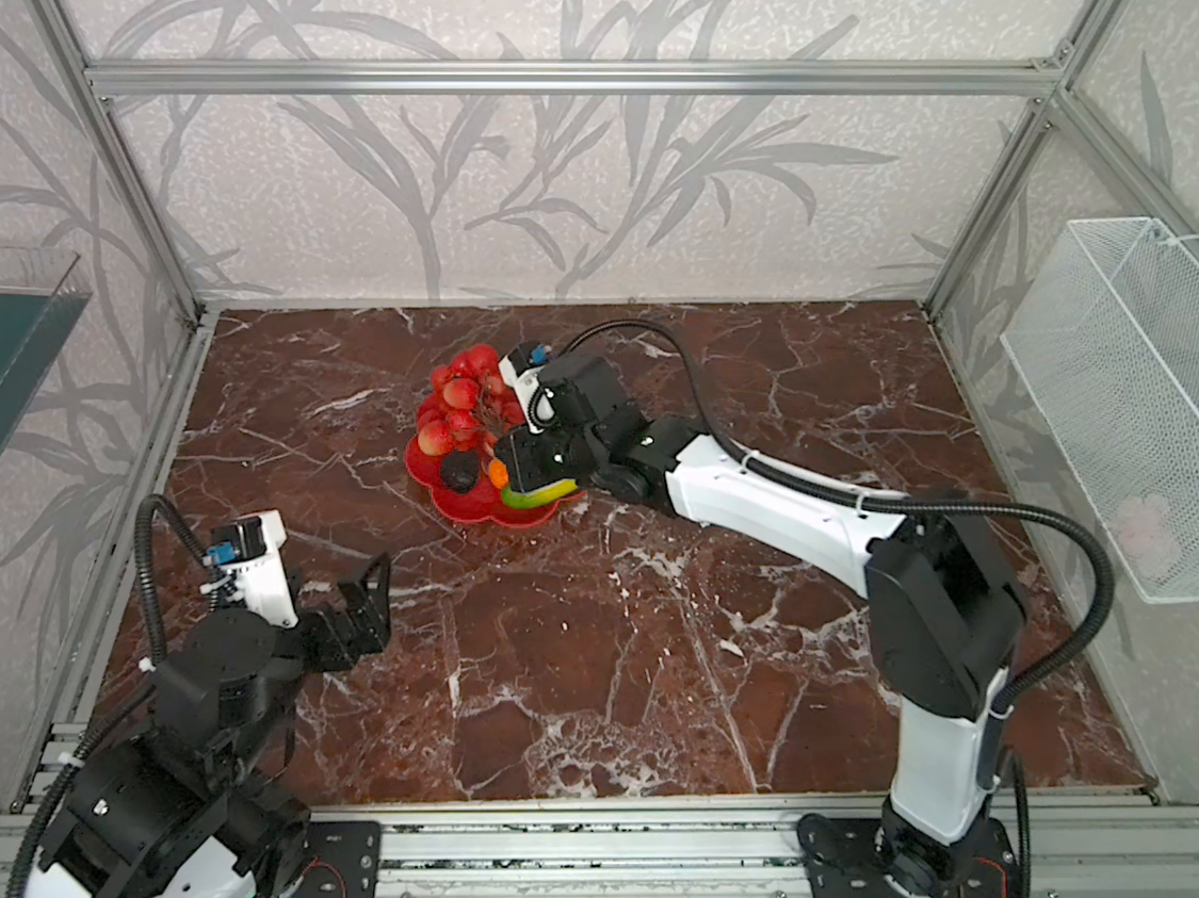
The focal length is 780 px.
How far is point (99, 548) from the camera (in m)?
1.027
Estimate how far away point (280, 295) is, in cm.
126.5
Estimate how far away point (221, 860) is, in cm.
63.0
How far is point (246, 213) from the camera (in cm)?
113.7
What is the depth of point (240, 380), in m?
1.146
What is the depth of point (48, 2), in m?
0.870
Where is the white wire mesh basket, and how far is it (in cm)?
(1167, 455), 81.3 cm
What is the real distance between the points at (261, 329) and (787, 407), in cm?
79.4
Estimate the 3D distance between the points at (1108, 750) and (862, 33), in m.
0.846
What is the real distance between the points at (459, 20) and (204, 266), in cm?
57.1
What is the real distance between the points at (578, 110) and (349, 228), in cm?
38.5
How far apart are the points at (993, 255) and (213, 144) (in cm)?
111.8
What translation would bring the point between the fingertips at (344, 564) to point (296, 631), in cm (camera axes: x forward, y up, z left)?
-10.4, -2.7, 1.3
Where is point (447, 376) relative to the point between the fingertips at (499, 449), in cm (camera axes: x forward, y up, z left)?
5.0, 8.2, 6.5
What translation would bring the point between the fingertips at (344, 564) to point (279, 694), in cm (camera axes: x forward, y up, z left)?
-13.9, -6.2, 1.5
